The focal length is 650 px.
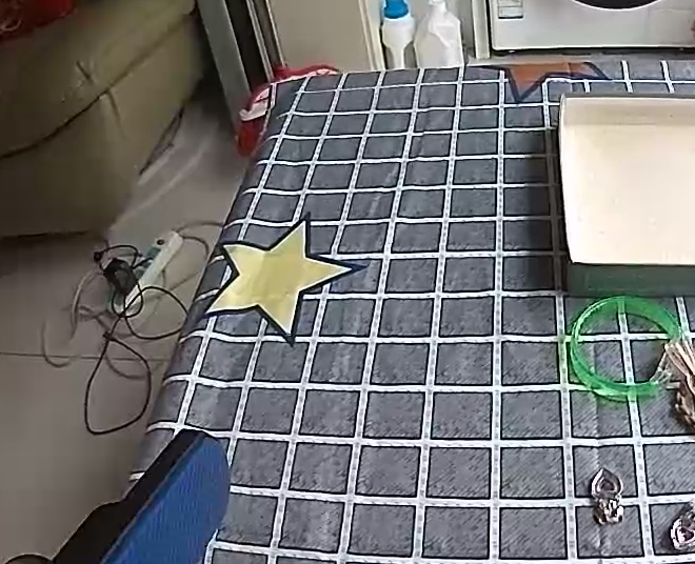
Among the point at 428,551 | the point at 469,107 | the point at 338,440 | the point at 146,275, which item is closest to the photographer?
the point at 428,551

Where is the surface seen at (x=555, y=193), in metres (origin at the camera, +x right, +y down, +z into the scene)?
(0.168, -0.072, 0.506)

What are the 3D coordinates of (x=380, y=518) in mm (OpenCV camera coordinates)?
(15, 137, 363)

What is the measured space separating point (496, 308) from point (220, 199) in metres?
1.162

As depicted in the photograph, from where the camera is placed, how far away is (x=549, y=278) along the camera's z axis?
44.9 cm

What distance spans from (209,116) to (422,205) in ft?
4.416

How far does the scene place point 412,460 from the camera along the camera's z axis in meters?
0.383

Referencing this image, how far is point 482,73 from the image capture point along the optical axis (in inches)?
25.26

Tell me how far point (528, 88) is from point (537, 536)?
1.455 ft

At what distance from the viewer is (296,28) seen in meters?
1.348

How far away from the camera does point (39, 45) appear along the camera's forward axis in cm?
115.7

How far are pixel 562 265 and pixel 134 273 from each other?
1.093 m

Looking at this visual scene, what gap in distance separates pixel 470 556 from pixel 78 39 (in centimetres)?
114.3

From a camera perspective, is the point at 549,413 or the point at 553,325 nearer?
the point at 549,413

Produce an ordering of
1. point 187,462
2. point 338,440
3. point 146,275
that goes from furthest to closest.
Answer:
point 146,275 → point 338,440 → point 187,462

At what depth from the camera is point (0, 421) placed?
122.1 cm

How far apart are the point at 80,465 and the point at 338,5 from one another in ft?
3.463

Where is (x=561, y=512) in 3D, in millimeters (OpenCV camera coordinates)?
(116, 132, 336)

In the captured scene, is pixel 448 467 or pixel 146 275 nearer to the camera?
pixel 448 467

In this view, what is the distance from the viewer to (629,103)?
1.721 ft

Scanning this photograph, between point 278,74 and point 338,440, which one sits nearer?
point 338,440

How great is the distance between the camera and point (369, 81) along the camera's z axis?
0.671 metres

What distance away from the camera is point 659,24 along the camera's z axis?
1.458m
